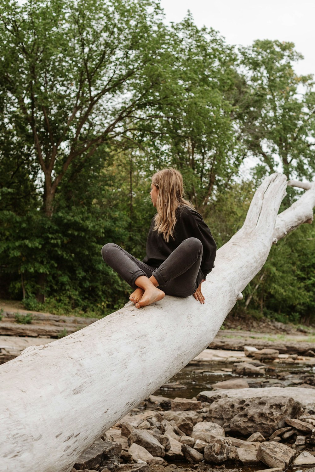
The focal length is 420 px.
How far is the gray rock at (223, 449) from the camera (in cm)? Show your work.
Endpoints: (203, 451), (237, 451)
Actual size ≈ 29.6 cm
Apparent size = 237 - 203 = 34 px
Depth = focal length · actual size / apparent size = 420 · 29.6 / 34 = 365.6 cm
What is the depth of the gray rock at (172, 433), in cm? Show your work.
Endpoints: (165, 428), (180, 436)
Actual size ≈ 18.5 cm
Apparent size = √((180 - 165)² + (436 - 428)²) = 17 px
Depth = focal length · actual size / apparent size = 420 · 18.5 / 17 = 457.1 cm
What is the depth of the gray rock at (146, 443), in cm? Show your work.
Endpoints: (127, 437), (165, 454)
Actual size ≈ 37.2 cm
Apparent size = √((165 - 127)² + (454 - 437)²) = 42 px
Depth = focal length · actual size / apparent size = 420 · 37.2 / 42 = 372.0 cm
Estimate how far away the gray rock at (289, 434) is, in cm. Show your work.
Endpoints: (281, 438), (295, 430)
Actual size ≈ 17.1 cm
Apparent size = √((295 - 281)² + (438 - 430)²) = 16 px
Depth = focal length · actual size / apparent size = 420 · 17.1 / 16 = 448.9 cm
